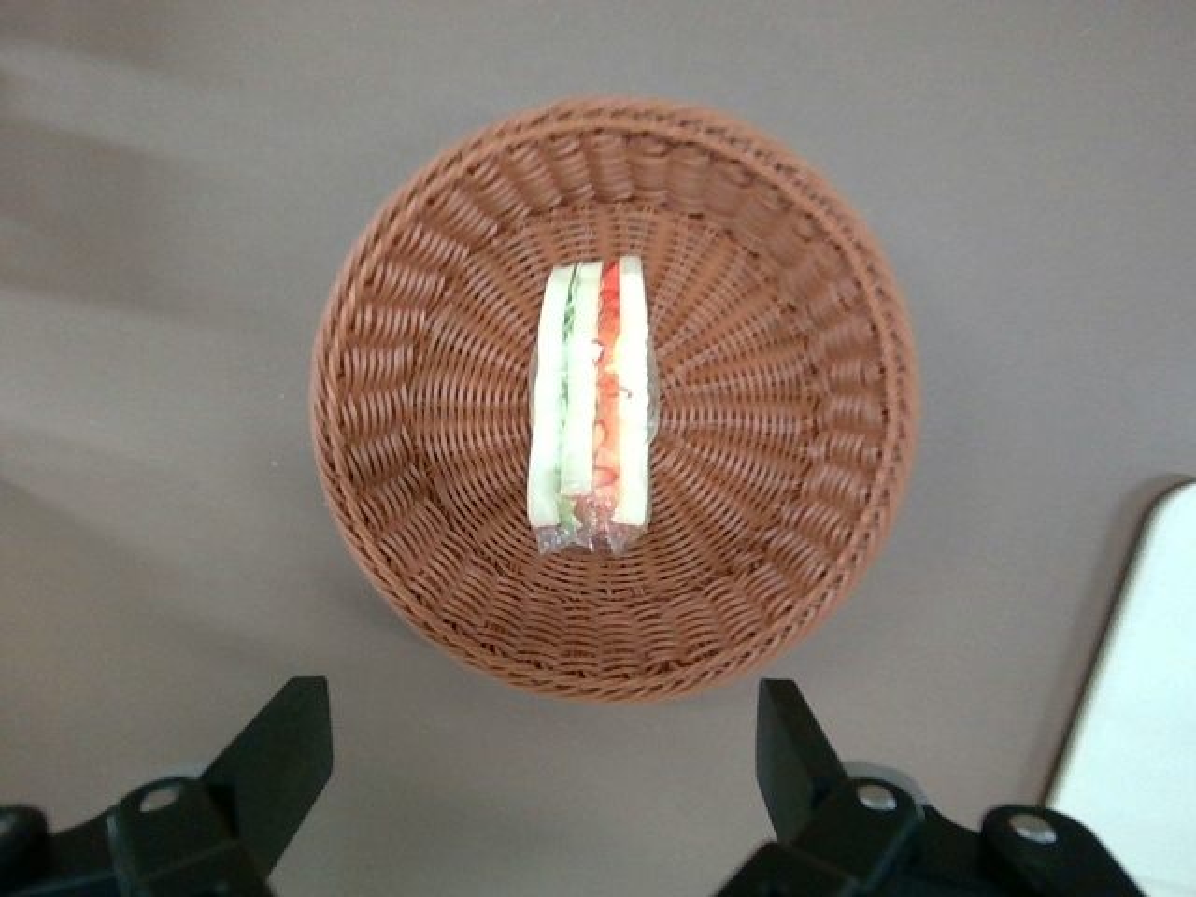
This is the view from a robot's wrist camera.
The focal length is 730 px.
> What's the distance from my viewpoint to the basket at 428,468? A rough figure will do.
Close to 40 cm.
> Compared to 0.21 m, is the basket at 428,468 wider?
yes
